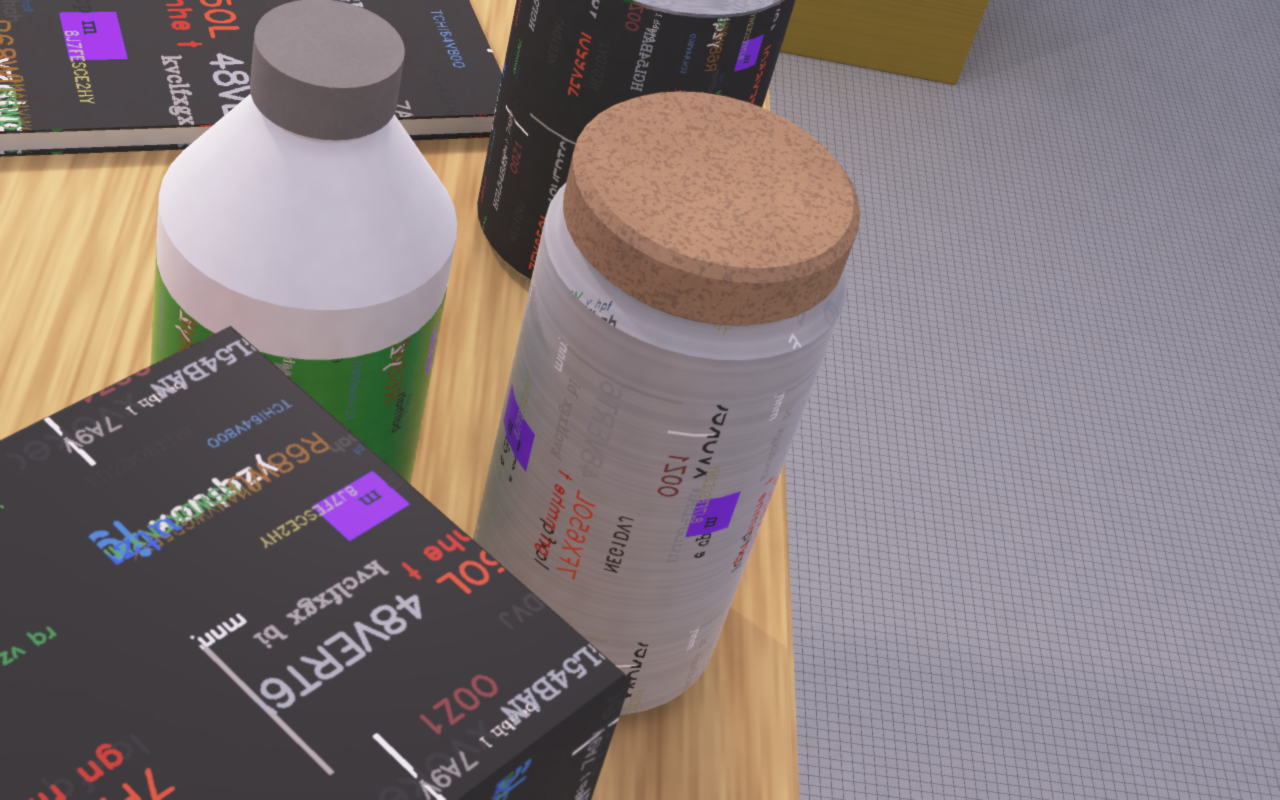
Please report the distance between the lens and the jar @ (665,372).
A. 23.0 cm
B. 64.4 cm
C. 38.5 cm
C.
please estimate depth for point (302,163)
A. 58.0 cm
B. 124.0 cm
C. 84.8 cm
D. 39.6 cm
D.
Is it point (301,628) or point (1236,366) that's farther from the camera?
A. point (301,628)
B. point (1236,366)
B.
